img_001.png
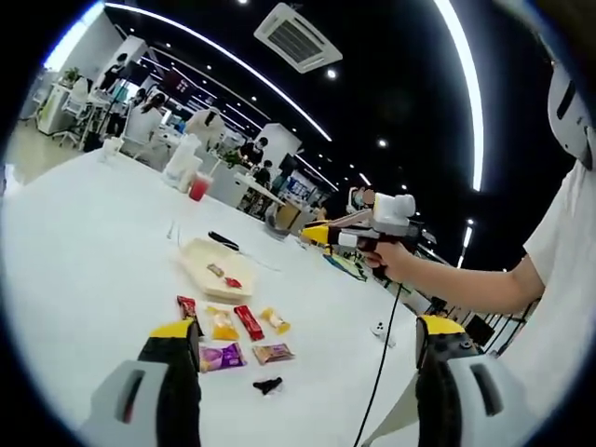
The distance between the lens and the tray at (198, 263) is 44 cm.
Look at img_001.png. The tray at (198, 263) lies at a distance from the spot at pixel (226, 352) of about 26 cm.
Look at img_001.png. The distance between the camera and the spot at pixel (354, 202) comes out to 185 cm.
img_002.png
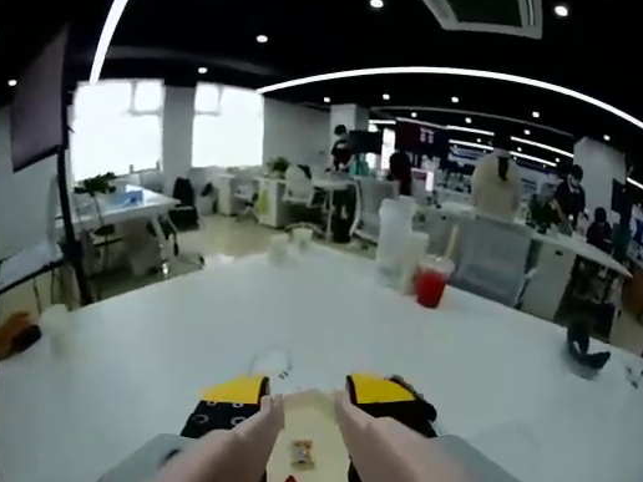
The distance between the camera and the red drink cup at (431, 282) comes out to 63 cm.
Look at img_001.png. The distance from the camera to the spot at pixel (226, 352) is 25 cm.
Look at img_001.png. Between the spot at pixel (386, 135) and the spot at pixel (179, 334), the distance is 404 cm.
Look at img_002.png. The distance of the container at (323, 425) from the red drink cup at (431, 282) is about 46 cm.
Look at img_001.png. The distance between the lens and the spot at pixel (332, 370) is 37 cm.
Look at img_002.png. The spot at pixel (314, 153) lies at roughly 662 cm from the camera.
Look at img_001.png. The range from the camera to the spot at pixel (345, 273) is 140 cm.
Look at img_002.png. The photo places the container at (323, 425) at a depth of 31 cm.
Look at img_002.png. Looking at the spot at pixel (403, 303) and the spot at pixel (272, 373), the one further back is the spot at pixel (403, 303).
